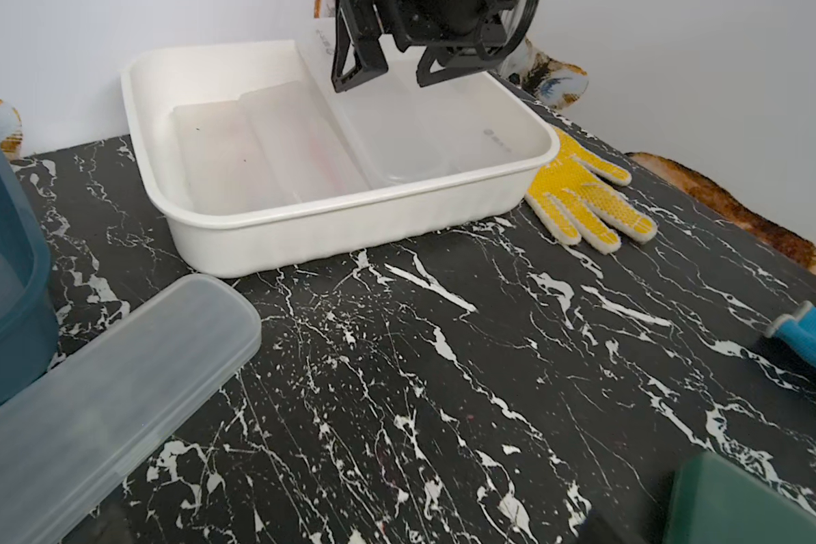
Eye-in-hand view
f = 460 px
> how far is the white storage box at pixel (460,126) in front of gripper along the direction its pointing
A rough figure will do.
0.39 meters
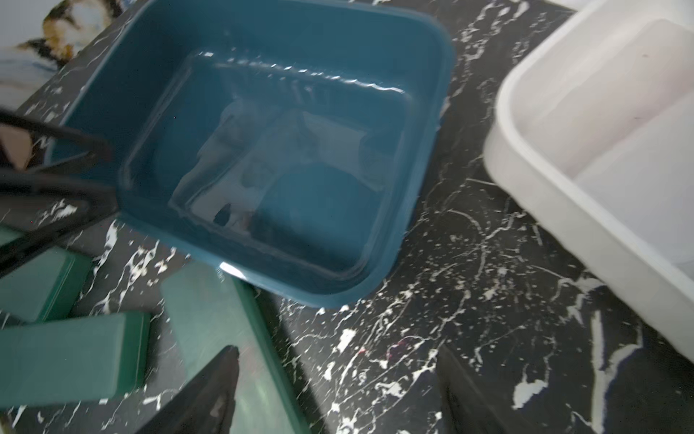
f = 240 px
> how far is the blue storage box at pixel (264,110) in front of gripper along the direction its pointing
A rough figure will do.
0.26 meters
